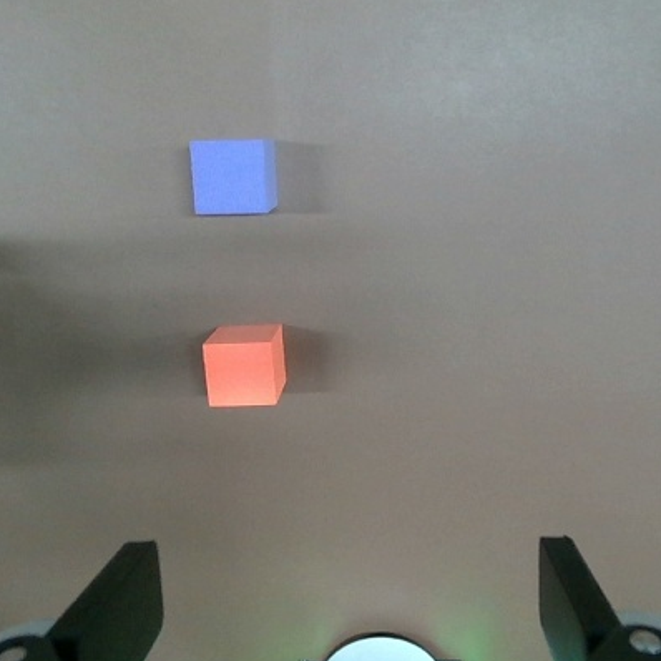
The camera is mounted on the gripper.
If you swept your eyes down from the top edge of the picture, which of the blue block at pixel (235, 171) or the orange block at pixel (243, 354) would you come to first? -> the blue block
In top-left-origin pixel coordinates, is the y of the blue block at pixel (235, 171) minus the y of the orange block at pixel (243, 354) negative or positive? -> negative
If someone crossed the blue block at pixel (235, 171) over to the gripper's opposite side, would it move left or right as seen by the camera? -> right
If the blue block at pixel (235, 171) slid a bit leftward in the camera's view, would the room between it and the gripper become larger or smaller? -> larger
